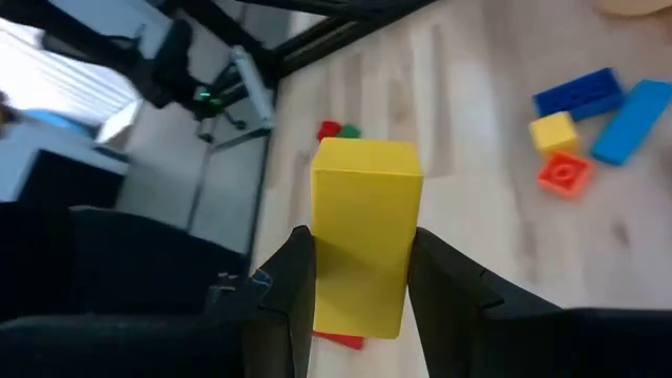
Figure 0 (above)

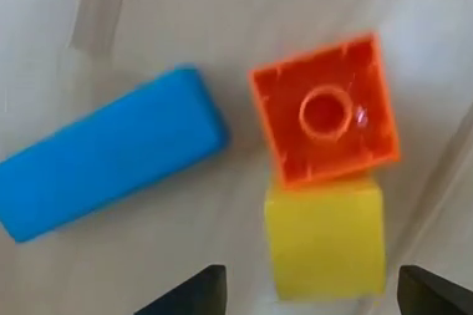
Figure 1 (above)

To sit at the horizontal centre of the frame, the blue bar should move right.
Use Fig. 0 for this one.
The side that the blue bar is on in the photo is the right.
